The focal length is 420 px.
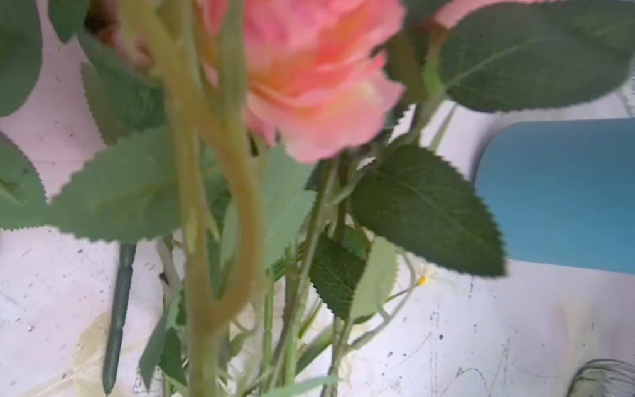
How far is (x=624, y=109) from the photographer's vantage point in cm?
53.7

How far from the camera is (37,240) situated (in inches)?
6.21

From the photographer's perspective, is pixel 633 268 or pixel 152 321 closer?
pixel 152 321

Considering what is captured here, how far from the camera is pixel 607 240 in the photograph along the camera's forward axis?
1.015 ft

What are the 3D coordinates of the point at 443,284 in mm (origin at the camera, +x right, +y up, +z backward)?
(87, -61, -351)

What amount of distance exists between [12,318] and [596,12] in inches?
8.82

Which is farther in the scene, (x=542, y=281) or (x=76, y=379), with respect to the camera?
(x=542, y=281)

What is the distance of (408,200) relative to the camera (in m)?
0.131

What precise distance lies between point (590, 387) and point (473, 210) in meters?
0.460

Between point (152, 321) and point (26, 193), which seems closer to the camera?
point (26, 193)

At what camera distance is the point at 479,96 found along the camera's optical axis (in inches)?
5.56

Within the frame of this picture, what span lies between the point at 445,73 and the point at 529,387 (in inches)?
15.62

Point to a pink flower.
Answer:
(202, 355)

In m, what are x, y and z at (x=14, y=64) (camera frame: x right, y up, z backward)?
(-0.120, 0.051, -0.145)

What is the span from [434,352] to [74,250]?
0.914 feet

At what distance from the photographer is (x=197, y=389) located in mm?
74

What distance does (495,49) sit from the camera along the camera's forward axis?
0.143 metres

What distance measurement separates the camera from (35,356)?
0.523 ft
